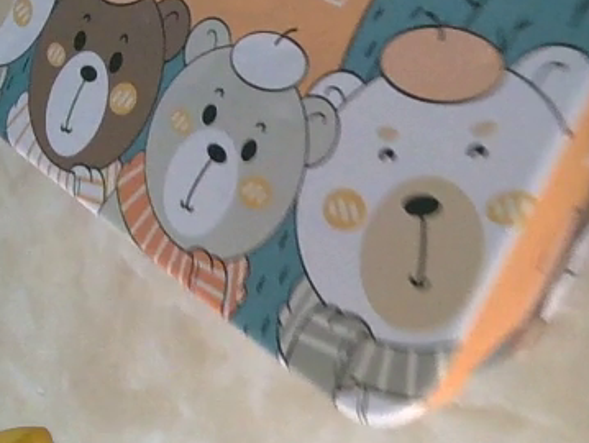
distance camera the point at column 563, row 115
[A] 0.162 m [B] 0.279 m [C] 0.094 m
C
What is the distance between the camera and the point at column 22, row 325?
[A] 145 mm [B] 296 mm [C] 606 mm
B
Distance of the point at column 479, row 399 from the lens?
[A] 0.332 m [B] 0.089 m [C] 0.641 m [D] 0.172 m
D
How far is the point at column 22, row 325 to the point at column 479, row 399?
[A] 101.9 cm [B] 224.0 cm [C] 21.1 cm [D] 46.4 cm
C
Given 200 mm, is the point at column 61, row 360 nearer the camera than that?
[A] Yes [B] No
B
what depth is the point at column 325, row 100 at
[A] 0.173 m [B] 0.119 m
B
